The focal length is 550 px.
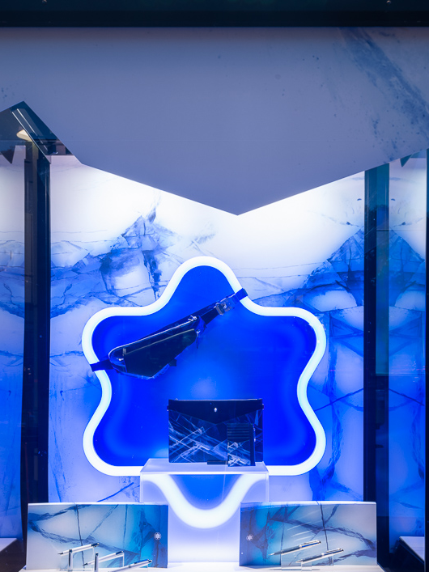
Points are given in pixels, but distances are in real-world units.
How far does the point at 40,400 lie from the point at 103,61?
147 cm

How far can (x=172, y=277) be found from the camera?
7.56 ft

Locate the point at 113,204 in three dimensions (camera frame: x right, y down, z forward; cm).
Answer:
(-42, -34, 229)

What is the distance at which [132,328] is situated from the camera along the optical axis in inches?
90.8

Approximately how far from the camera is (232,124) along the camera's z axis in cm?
237

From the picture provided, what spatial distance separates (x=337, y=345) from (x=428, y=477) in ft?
1.92

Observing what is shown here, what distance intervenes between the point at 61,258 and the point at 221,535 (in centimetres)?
127

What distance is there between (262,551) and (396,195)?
1410mm

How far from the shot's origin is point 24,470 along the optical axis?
7.32 ft

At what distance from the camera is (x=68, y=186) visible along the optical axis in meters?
2.26

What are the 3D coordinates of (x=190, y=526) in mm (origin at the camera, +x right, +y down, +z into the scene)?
(-91, 910, 2161)

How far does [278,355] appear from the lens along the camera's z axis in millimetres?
2322

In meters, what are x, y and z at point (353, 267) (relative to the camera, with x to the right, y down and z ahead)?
(0.58, -0.08, 2.33)

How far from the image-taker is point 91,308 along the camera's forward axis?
2337mm

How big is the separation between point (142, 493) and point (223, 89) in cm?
168

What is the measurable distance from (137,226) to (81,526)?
1167mm

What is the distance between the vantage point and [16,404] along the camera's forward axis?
220 cm

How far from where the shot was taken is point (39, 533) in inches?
83.8
